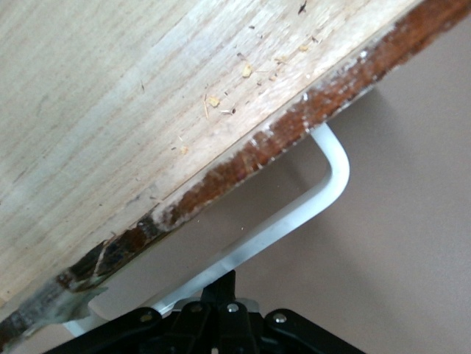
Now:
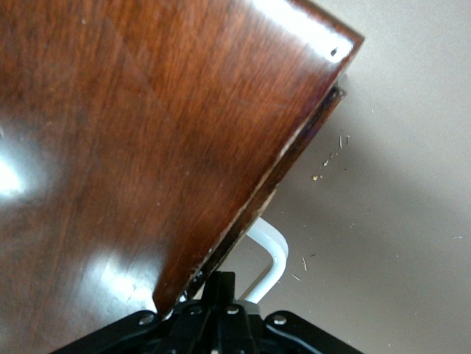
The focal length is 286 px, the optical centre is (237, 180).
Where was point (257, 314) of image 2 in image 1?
on the gripper
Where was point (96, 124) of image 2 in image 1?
out of view
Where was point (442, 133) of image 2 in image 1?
out of view
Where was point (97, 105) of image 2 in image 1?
out of view
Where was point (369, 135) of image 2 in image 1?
out of view
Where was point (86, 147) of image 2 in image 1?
out of view
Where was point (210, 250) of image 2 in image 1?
moved
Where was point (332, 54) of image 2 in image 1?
moved
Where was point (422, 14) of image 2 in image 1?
out of view
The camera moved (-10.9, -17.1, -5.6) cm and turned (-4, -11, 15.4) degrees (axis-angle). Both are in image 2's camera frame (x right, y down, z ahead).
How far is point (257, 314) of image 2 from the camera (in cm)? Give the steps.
Match in image 1: it moves with the camera, so can't triangulate
Depth ~ 12.1 cm
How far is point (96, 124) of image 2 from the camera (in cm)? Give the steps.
Match in image 1: out of view, so can't triangulate
Depth ~ 9.8 cm
